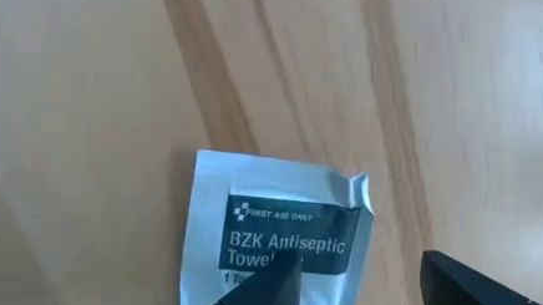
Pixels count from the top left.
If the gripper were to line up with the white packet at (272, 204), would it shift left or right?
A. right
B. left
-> B. left
